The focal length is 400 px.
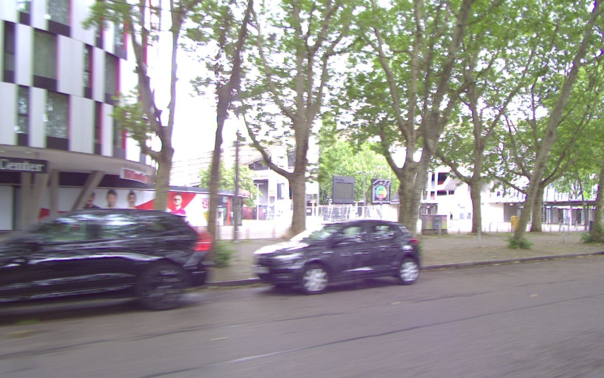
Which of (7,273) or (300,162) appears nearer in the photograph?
(7,273)

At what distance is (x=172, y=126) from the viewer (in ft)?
56.9

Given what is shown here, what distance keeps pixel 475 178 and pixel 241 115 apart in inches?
662

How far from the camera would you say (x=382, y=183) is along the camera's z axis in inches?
1814

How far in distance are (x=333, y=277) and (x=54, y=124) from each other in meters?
20.5

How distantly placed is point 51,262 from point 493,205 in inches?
2711

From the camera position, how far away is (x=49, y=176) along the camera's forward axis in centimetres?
2861

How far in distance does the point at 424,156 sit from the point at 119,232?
36.8 ft

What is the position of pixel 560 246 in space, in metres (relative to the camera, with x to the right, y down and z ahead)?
(11.97, 2.55, 18.51)

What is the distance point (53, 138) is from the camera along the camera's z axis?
70.8 feet

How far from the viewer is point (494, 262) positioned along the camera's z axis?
1348cm

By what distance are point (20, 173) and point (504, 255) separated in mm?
28537

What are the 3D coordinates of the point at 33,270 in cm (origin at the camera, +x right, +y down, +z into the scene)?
(-389, 114, 573)

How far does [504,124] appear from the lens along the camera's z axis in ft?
130

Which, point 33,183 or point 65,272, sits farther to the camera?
point 33,183

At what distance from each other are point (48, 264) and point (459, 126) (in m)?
39.1

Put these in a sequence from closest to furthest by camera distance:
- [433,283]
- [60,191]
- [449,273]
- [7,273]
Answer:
[7,273] → [433,283] → [449,273] → [60,191]

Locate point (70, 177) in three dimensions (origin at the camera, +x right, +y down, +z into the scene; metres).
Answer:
(-18.04, -0.87, 31.03)

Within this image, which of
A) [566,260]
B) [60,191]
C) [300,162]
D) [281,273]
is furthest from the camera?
[60,191]

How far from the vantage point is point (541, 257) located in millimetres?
15141

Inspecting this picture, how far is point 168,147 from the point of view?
1720 centimetres

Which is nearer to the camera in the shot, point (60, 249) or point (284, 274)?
point (60, 249)

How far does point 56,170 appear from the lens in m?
28.8
